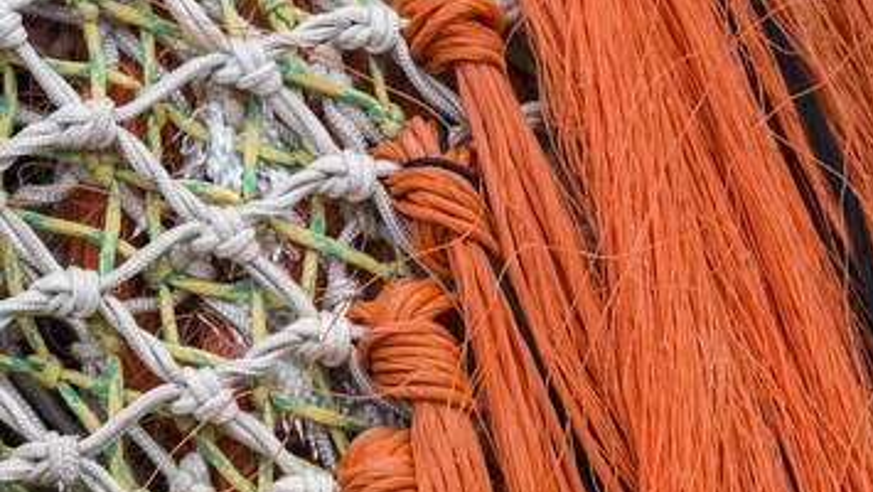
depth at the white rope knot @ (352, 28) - 1.32 meters
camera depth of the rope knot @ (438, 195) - 1.31 meters
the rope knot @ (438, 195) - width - 0.04 meters
